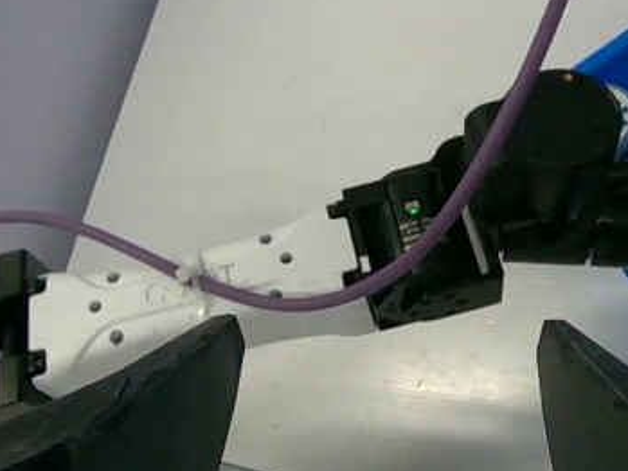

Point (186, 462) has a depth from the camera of 119 mm.
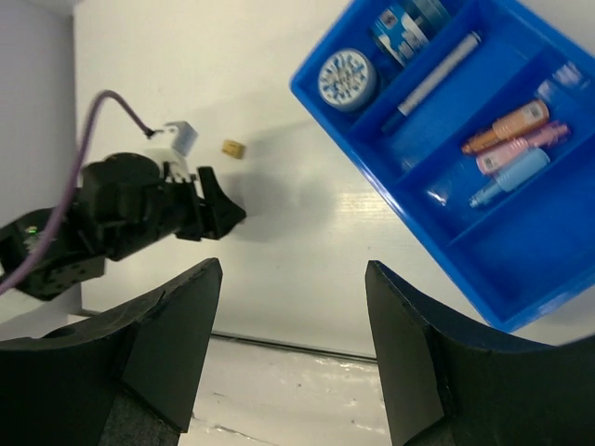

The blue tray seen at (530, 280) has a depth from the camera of 369 mm.
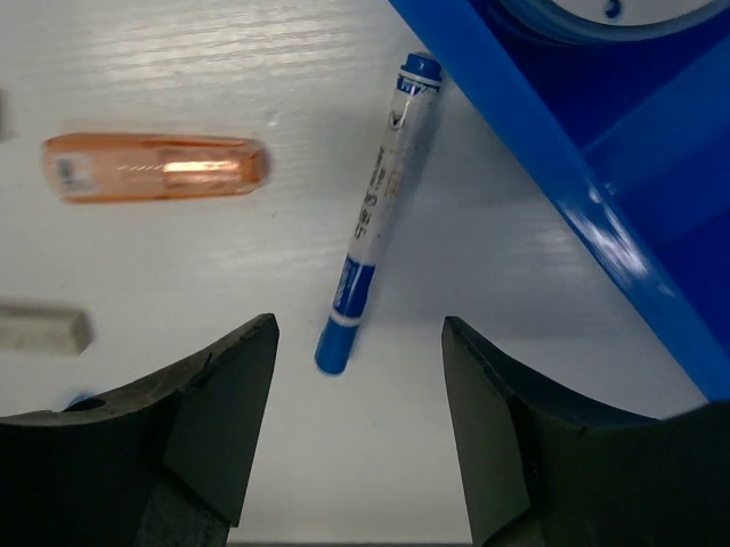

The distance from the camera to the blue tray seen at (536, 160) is 99 mm.
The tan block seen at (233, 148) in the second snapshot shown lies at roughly 566 mm from the camera.
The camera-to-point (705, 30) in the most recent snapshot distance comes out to 153 mm.
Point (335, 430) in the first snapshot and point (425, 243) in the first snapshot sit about 388 mm from each other.
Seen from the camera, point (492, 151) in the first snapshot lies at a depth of 299 mm.
